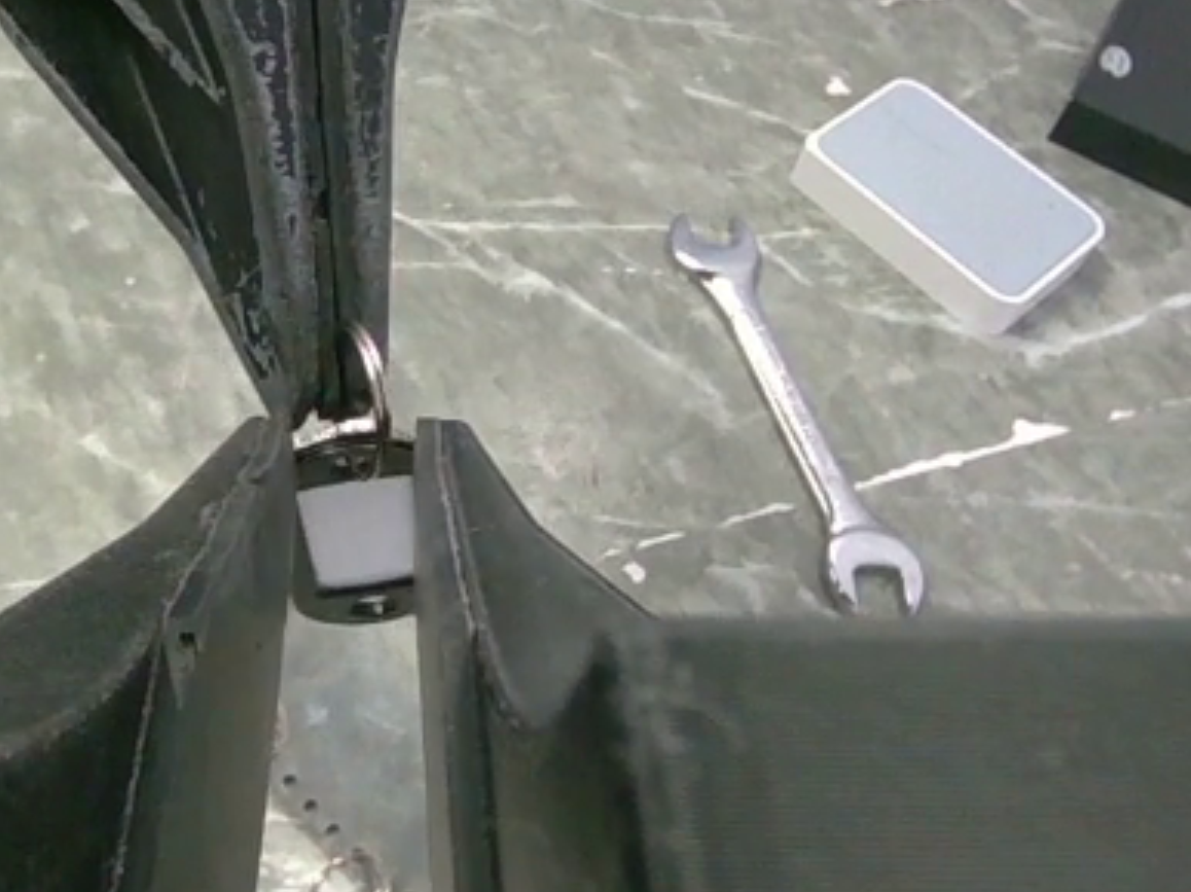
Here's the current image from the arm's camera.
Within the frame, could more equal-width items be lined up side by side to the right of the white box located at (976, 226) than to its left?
No.
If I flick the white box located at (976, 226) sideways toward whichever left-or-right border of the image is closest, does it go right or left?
Right.
